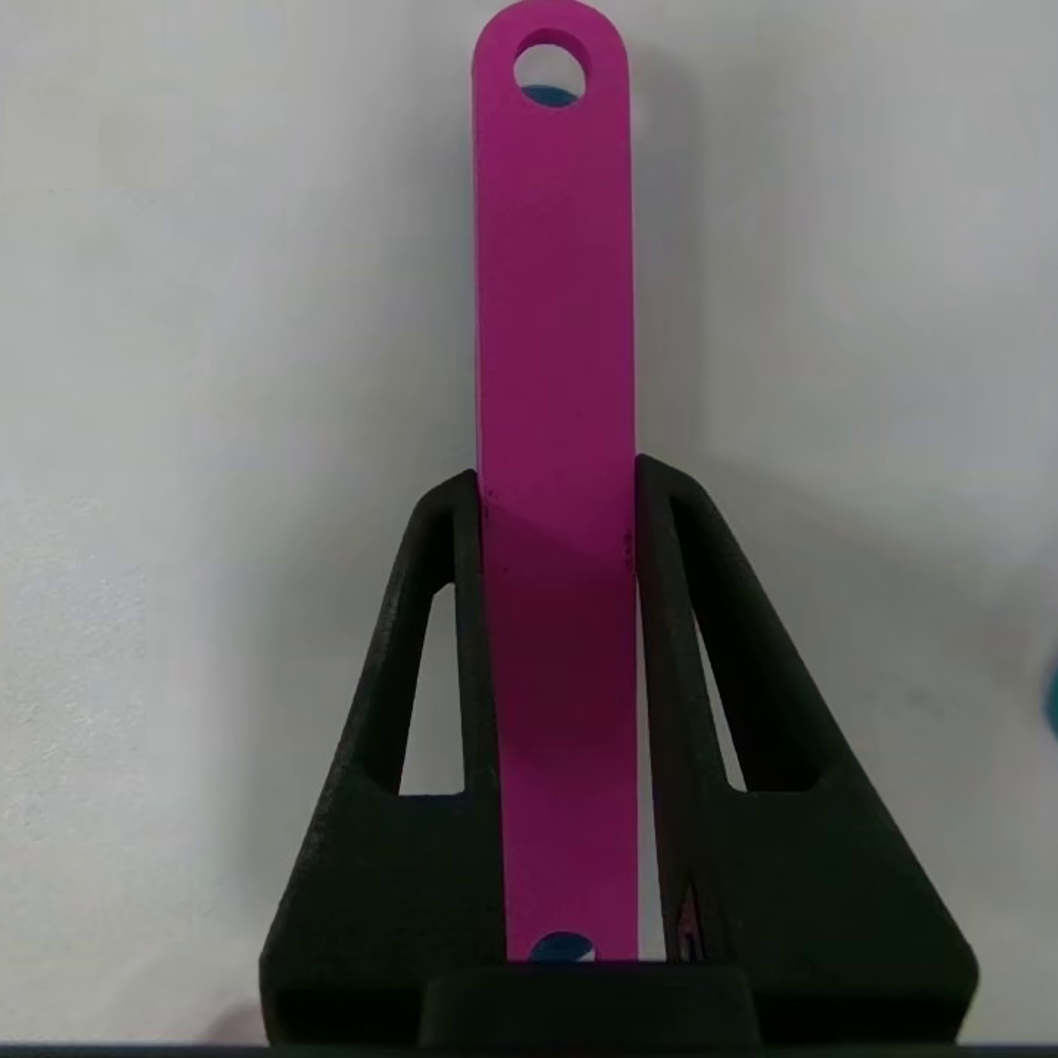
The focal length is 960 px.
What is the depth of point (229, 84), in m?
0.137
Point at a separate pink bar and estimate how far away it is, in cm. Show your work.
Position in the image: (550, 152)
Endpoints: (481, 481), (632, 478)
Size in the image = sqrt((632 - 481)^2 + (481 - 478)^2) = 151 px
Real size ≈ 1.9 cm
Distance = focal length * real size / size in the image = 960 * 1.9 / 151 = 12.1 cm
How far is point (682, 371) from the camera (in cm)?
13.7
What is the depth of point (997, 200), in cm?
13.7
